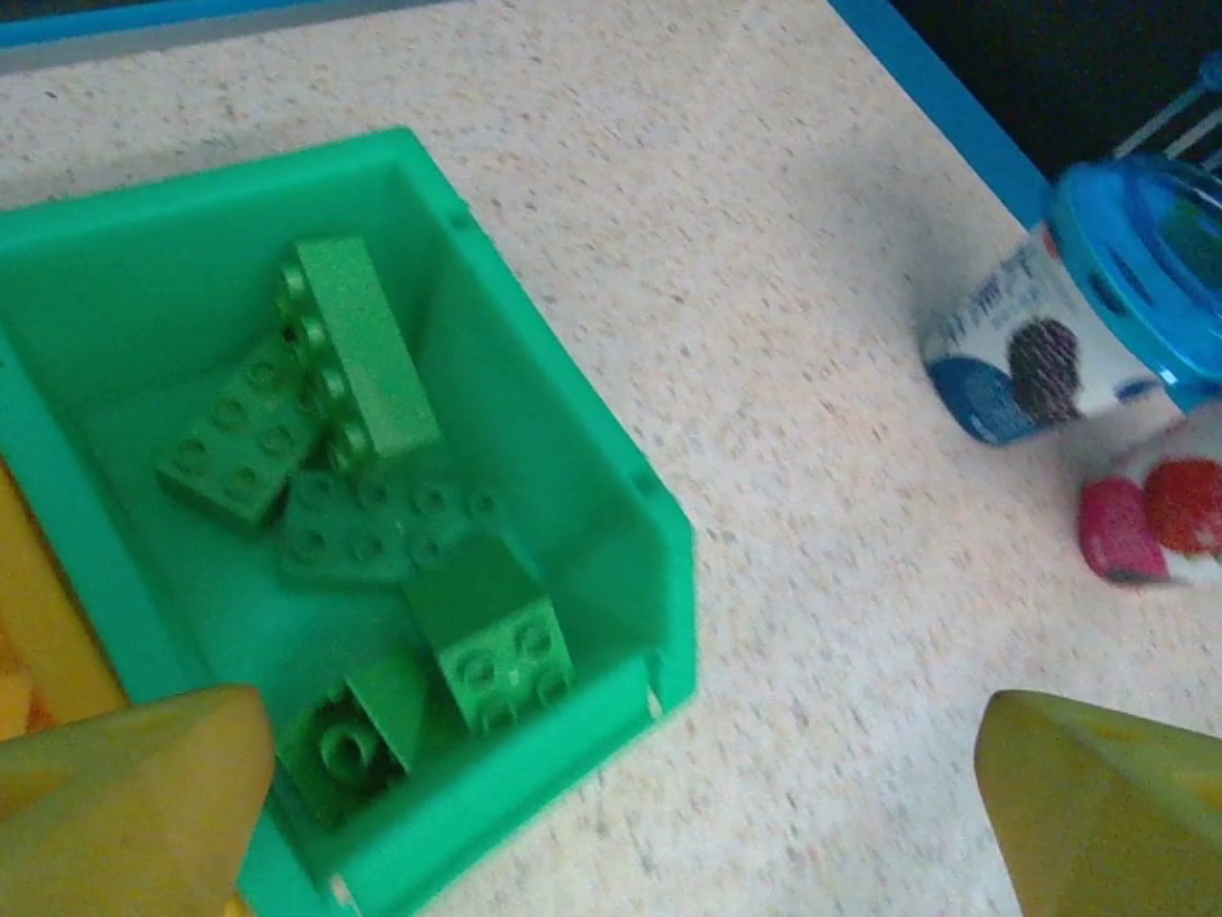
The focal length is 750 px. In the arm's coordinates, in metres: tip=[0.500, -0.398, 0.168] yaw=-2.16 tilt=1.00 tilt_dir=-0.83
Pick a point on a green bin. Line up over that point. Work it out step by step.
Green bin: pixel (631, 516)
Spot straight below the gripper: (476, 782)
Offset right in the picture ≈ 0.028 m
Offset up in the picture ≈ 0.062 m
Picture right, in the arm's axes = (cos(yaw), sin(yaw)) = (cos(-2.16), sin(-2.16)) = (-0.556, -0.831)
Picture up, in the arm's axes = (-sin(yaw), cos(yaw)) = (0.831, -0.556)
Move = offset right · picture right + offset up · picture up = 0.028 · (-0.556, -0.831) + 0.062 · (0.831, -0.556) = (0.036, -0.058) m
Target = tip + move = (0.500, -0.398) + (0.036, -0.058) = (0.536, -0.456) m
Length of the move = √(0.036² + (-0.058)²) = 0.068 m
Lined up to begin with (within 0.02 m)? 0.068 ≥ 0.02, so no
